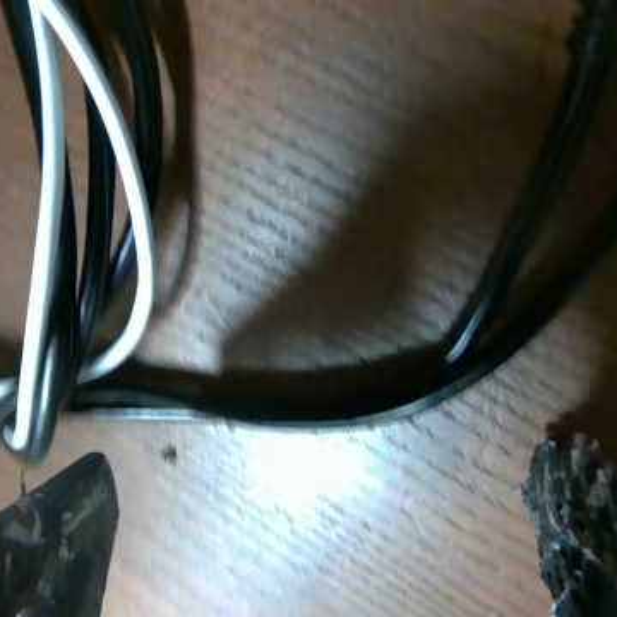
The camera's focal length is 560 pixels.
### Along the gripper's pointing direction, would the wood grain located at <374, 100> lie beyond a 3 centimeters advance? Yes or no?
No.

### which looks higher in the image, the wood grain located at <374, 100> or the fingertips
The wood grain located at <374, 100>.

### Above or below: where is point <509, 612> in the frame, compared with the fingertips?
Below.

